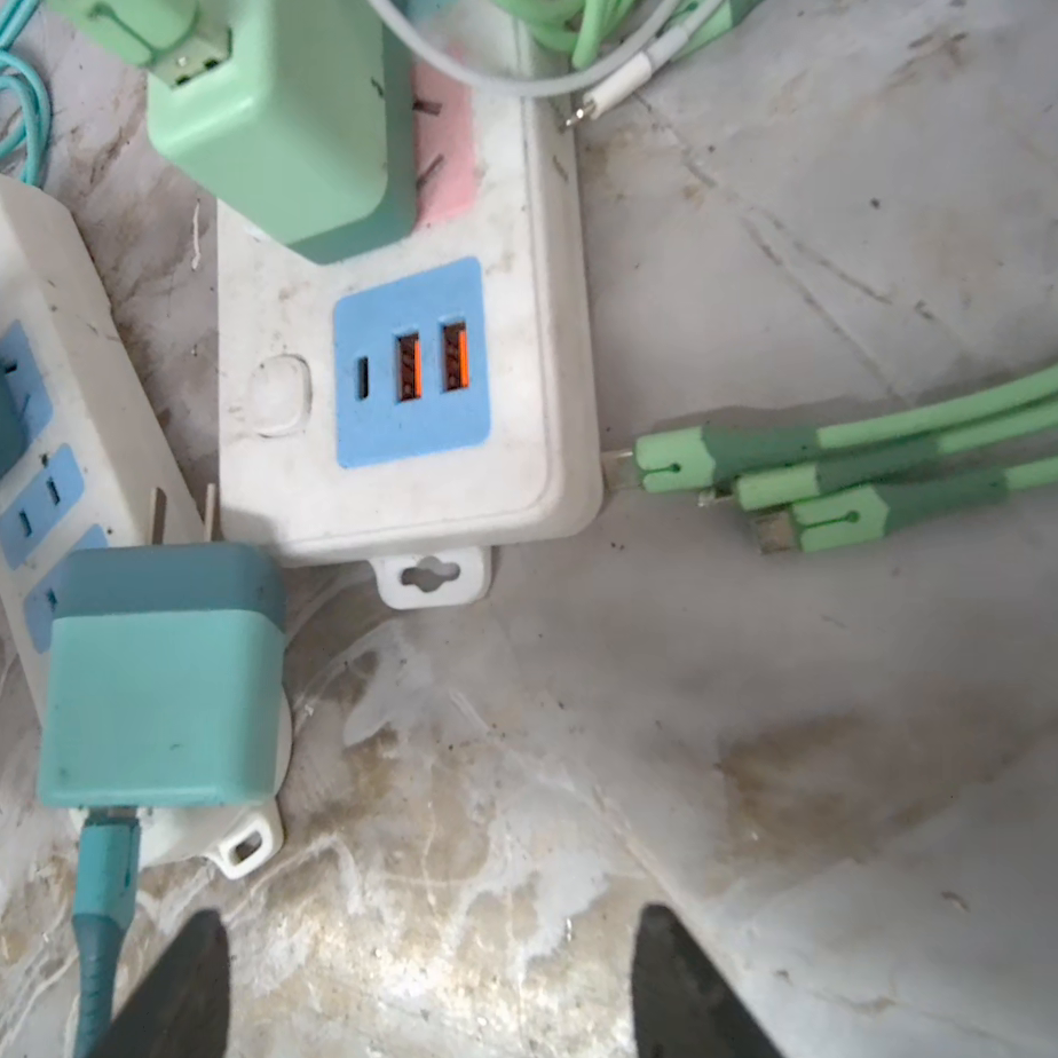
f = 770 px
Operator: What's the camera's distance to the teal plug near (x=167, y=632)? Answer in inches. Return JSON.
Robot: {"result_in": 5.7}
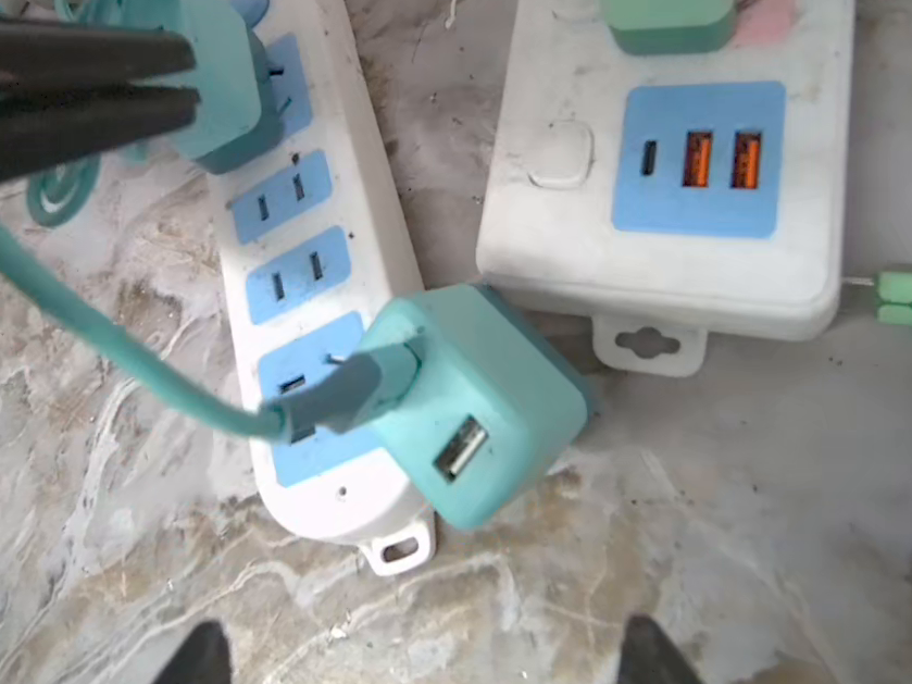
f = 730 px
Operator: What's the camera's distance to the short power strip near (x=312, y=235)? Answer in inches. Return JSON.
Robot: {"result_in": 8.0}
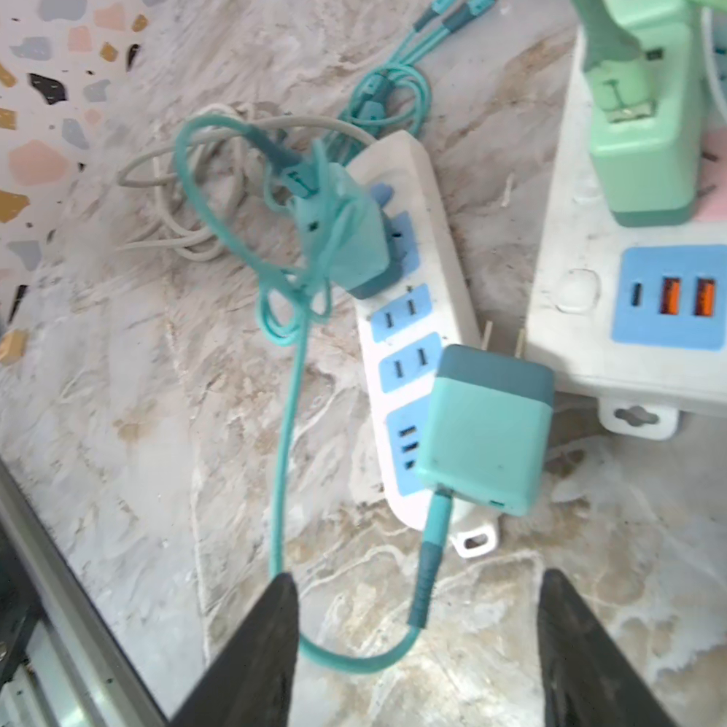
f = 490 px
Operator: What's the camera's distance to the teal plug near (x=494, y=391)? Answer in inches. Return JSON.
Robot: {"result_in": 6.5}
